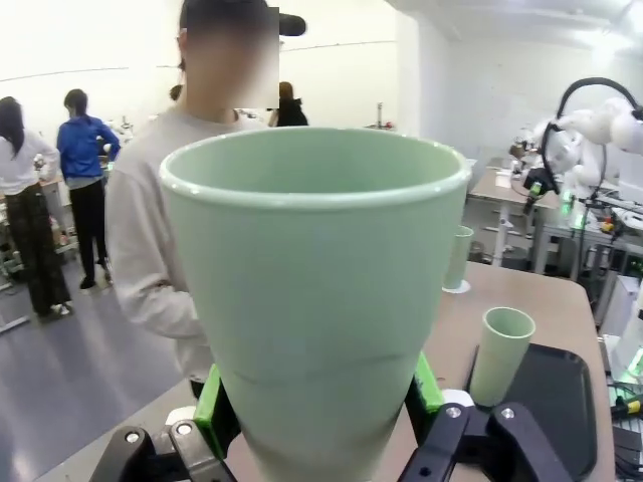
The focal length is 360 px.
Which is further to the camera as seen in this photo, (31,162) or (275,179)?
(31,162)

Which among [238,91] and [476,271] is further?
[476,271]

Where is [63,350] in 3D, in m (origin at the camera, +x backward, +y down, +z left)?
(-1.855, 0.676, 1.661)

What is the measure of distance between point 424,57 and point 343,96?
154.5 centimetres

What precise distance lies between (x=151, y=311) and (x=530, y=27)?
4.517 metres

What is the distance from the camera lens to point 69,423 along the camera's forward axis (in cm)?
135.1

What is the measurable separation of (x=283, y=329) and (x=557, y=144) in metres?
1.263

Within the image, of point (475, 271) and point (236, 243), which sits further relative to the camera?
point (475, 271)

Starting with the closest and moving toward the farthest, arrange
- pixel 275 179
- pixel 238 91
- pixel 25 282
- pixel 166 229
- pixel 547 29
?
1. pixel 275 179
2. pixel 238 91
3. pixel 166 229
4. pixel 25 282
5. pixel 547 29

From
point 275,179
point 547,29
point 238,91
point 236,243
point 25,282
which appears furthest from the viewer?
point 547,29

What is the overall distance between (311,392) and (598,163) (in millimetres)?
2417

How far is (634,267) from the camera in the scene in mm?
1952

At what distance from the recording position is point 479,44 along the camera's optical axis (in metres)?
4.250

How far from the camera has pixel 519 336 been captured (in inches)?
18.42

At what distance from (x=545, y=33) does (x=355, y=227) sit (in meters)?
4.856

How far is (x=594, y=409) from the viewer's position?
476 millimetres

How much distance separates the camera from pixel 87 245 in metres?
2.538

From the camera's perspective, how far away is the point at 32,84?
12.123 feet

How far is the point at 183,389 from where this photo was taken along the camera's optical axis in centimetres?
170.1

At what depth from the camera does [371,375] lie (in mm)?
77

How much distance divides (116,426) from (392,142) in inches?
74.04

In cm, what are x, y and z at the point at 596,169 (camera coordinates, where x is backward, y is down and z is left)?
(-174.4, -46.7, -167.2)

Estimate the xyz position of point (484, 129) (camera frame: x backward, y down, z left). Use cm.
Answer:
(-473.9, -169.3, -235.4)
